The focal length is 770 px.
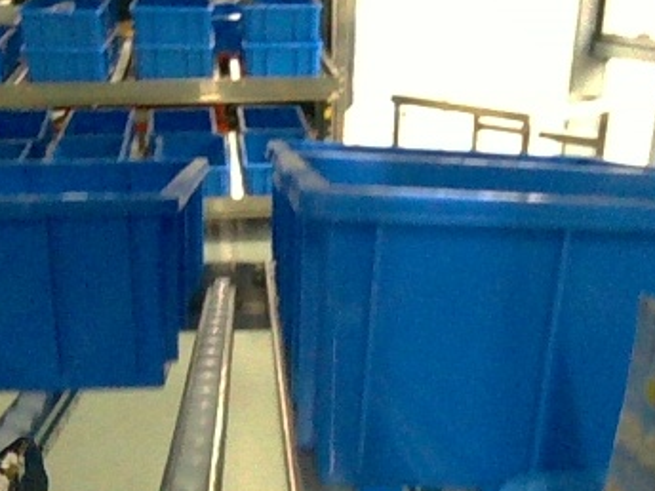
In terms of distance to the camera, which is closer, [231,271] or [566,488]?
[566,488]

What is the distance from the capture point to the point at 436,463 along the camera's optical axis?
43.6 cm

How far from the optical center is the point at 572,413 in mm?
436

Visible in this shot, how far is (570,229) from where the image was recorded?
1.352 ft

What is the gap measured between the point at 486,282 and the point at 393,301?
51 millimetres

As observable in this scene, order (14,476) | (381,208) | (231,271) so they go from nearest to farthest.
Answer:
(14,476) → (381,208) → (231,271)

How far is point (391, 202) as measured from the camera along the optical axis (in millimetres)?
395

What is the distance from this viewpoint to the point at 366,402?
16.61 inches

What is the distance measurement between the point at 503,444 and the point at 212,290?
0.618m

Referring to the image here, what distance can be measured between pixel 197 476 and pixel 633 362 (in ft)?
0.993

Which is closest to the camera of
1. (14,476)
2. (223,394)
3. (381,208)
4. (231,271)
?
(14,476)

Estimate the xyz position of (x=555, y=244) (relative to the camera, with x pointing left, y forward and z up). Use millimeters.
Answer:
(-121, 414, 0)

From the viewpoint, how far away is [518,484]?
429 mm

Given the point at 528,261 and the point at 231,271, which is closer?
the point at 528,261

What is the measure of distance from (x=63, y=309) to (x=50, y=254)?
48 mm

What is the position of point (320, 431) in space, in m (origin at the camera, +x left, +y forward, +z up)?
(0.004, 0.434, -0.106)

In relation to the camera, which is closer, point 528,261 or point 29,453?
point 29,453

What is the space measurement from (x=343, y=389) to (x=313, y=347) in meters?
0.029

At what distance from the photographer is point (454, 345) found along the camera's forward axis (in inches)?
16.58

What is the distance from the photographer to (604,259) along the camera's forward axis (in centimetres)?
42.0

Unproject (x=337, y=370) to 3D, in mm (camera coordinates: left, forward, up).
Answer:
(-6, 418, -68)

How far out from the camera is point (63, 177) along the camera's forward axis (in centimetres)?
98.6

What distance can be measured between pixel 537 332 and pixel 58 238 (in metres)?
0.393
